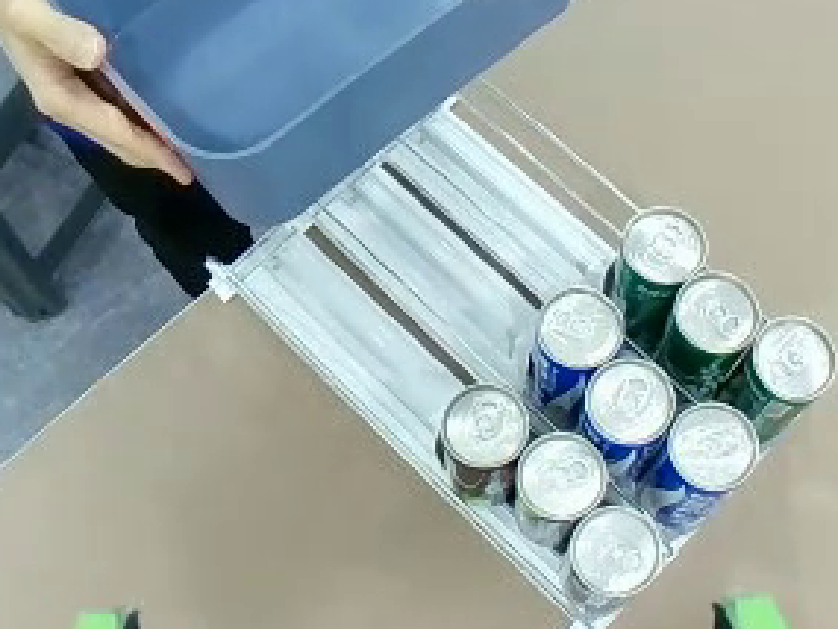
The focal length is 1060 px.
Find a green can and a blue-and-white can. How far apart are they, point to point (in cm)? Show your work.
Green can: at (665, 242), depth ≈ 54.3 cm
Blue-and-white can: at (710, 454), depth ≈ 57.8 cm
Gap across the image ≈ 12.2 cm
Depth gap = 57.8 − 54.3 = 3.5 cm
Distance = √(gap across the image² + depth gap²) = √(12.2² + 3.5²) = 12.7 cm
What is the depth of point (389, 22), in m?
0.632
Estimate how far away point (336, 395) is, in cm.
75.3
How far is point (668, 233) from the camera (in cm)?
54.3
